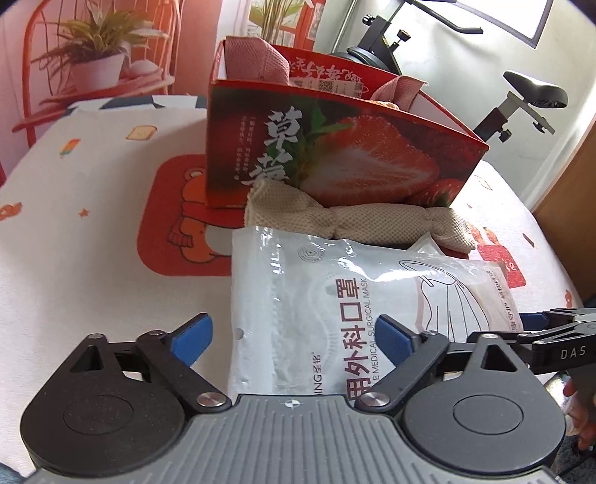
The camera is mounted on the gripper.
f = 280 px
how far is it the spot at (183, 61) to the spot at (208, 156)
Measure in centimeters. 61.5 cm
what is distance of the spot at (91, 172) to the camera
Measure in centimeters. 26.0 cm
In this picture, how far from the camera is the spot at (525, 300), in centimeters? 28.9 cm
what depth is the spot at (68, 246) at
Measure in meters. 0.197 m
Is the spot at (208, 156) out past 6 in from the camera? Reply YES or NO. YES
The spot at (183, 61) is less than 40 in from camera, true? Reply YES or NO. YES
